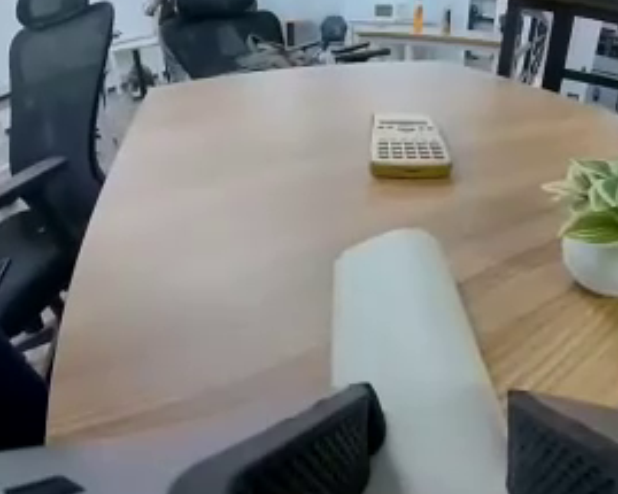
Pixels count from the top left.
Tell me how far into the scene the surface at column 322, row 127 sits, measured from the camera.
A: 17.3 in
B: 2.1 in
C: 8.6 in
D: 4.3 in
A
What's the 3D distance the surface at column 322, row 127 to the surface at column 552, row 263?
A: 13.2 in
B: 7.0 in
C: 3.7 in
A
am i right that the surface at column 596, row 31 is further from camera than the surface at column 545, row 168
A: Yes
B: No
A
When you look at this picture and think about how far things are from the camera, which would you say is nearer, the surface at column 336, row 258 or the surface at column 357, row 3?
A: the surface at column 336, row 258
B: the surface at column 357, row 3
A
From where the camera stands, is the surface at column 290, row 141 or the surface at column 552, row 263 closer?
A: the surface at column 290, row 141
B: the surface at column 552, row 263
B
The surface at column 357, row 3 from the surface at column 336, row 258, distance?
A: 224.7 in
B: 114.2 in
A
